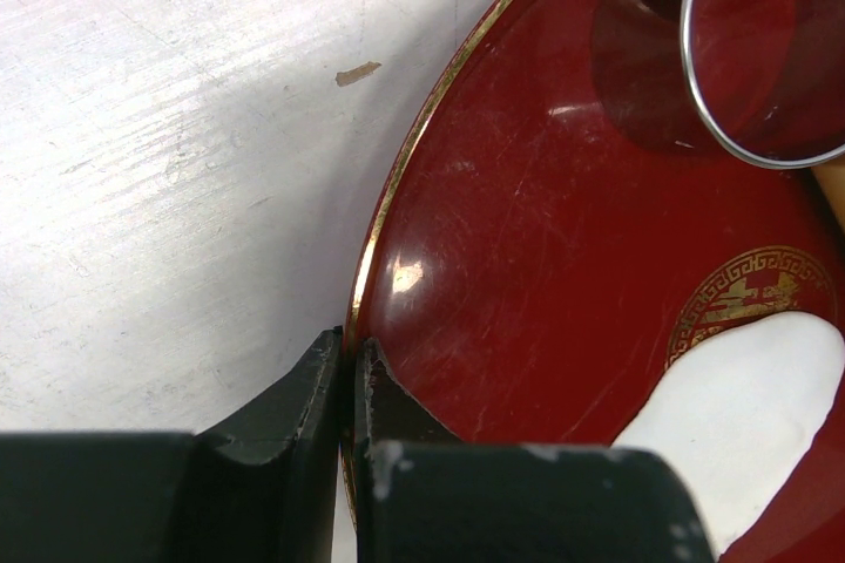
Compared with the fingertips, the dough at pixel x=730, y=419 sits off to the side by 14 cm right.
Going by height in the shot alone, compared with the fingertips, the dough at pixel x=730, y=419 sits lower.
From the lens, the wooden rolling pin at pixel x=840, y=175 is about 16 cm away.
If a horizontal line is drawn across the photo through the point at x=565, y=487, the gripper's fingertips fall above it.
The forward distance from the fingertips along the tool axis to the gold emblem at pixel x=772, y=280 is 3 cm.
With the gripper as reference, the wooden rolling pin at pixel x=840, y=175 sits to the right.
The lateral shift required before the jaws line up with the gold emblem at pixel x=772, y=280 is 15 cm right.
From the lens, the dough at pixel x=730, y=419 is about 19 cm away.
